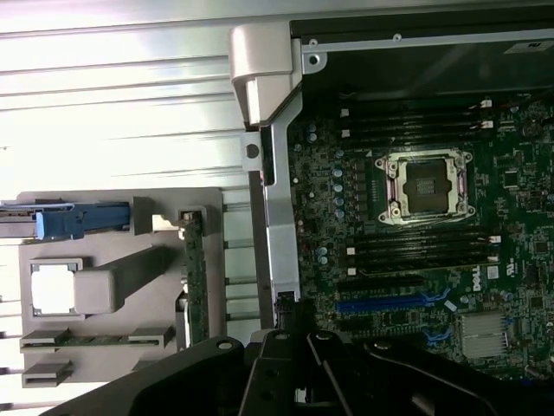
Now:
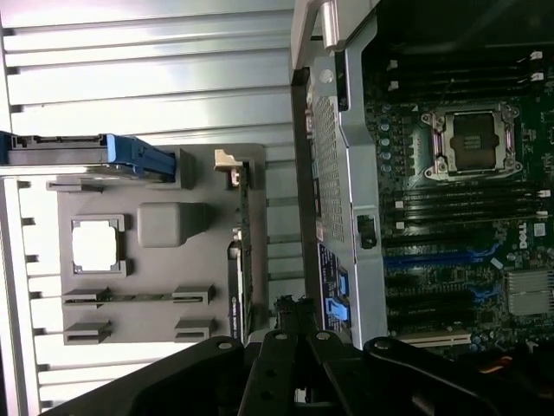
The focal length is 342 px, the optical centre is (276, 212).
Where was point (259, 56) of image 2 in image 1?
[216, 101]
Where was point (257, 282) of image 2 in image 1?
[214, 323]
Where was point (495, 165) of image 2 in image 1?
[448, 210]
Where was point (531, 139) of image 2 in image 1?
[484, 183]
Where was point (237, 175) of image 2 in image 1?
[183, 230]
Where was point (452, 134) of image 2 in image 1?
[405, 180]
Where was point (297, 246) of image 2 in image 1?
[255, 288]
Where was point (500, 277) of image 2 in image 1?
[454, 320]
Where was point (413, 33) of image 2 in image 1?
[360, 85]
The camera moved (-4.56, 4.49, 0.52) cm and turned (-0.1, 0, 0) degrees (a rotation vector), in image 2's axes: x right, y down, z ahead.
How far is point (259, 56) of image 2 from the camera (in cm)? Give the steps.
Same point in image 1: (216, 101)
Lens distortion: small
Corrected for the turn = (216, 101) rotated by (0.1, 0, 0) degrees = (216, 100)
Disparity in y = 100 - 56 = 44 px
Pixels from centre = 100 - 212 = -112 px
Depth = (focal length * move down - pixels from centre * move ahead) / disparity = (342 * 4.49 - (-112) * 0.52) / 44 = (1535.58 - (-58.24)) / 44 = 1593.82 / 44 = 36.2 cm
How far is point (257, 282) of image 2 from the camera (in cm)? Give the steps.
Same point in image 1: (214, 323)
Lens distortion: small
Corrected for the turn = (214, 323) rotated by (0.1, 0, 0) degrees = (214, 322)
Disparity in x = 214 - 257 = -43 px
Pixels from centre = 214 - 276 = -62 px
Depth = (focal length * move right - pixels from centre * move ahead) / disparity = (342 * (-4.56) - (-62) * 0.52) / (-43) = (-1559.52 - (-32.24)) / (-43) = -1527.28 / (-43) = 35.5 cm
